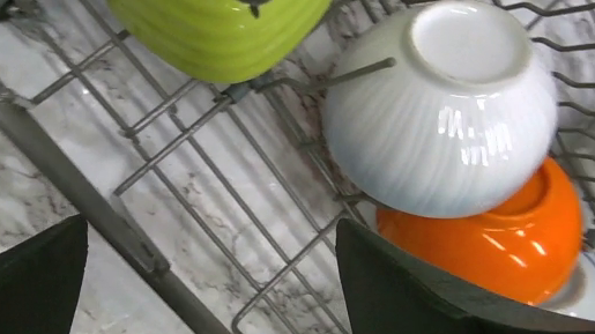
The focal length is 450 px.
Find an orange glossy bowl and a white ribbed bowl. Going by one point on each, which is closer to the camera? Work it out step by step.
Orange glossy bowl: at (517, 250), depth ≈ 23.1 cm
White ribbed bowl: at (439, 134), depth ≈ 19.6 cm
Compare the depths: 19.6 < 23.1
Closer: white ribbed bowl
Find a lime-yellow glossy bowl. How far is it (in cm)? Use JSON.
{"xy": [208, 34], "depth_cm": 19.1}
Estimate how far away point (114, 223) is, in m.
0.278
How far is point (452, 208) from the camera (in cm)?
22.0
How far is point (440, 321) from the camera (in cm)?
7.3
